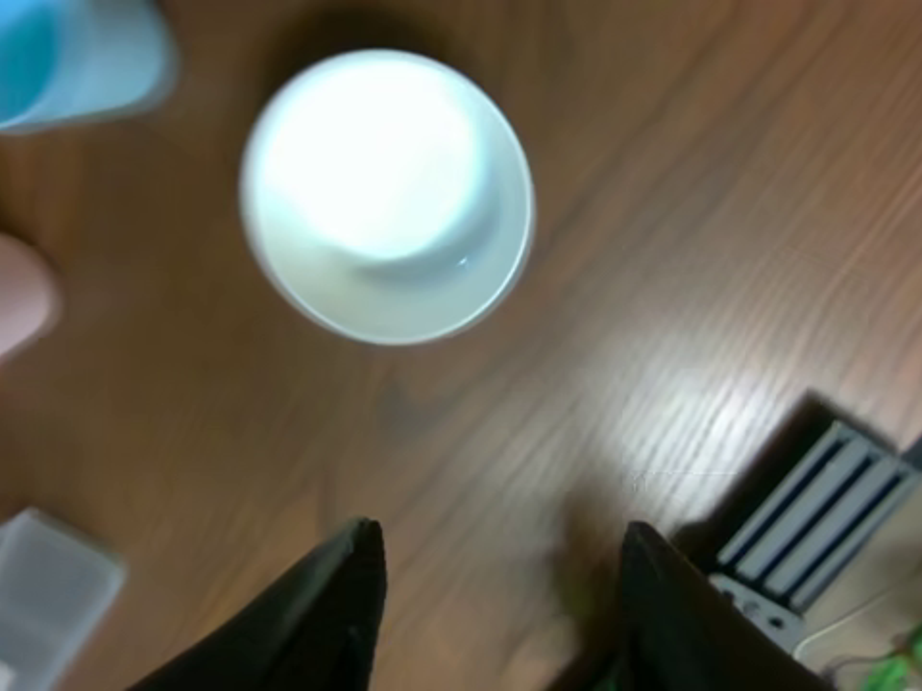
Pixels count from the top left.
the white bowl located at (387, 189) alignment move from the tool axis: 5.3 centimetres left and 1.4 centimetres up
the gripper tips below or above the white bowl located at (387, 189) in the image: below
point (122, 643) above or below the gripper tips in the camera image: below
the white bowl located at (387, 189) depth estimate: 30.0 centimetres
